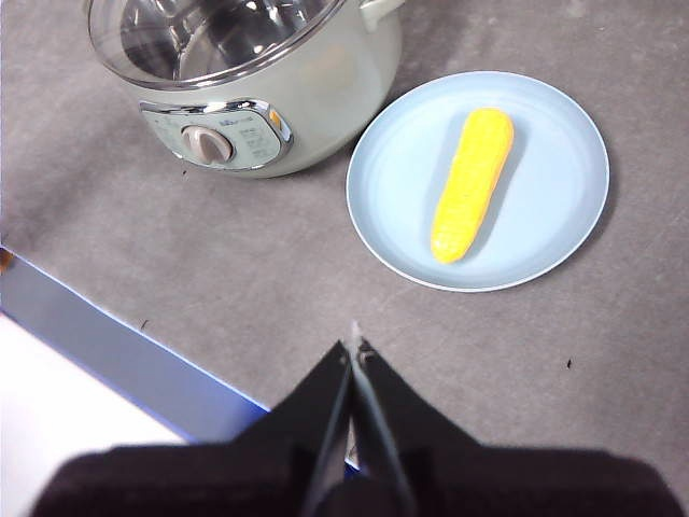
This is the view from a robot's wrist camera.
Operator: What's the distance from my viewpoint to pixel (457, 260)? Give it in cm.
Robot: 36.5 cm, roughly.
Operator: What's the distance from my viewpoint to pixel (296, 164)? Give it in cm.
Robot: 42.5 cm, roughly.
Operator: What's the distance from my viewpoint to pixel (668, 36)? Give it in cm.
Robot: 41.6 cm, roughly.
Operator: What's the distance from my viewpoint to pixel (25, 437)? Give it in cm.
Robot: 41.9 cm, roughly.
Operator: What's the distance from my viewpoint to pixel (595, 96)? Give it in cm.
Robot: 41.1 cm, roughly.
Operator: What's the distance from my viewpoint to pixel (366, 21)? Give it in cm.
Robot: 36.0 cm, roughly.
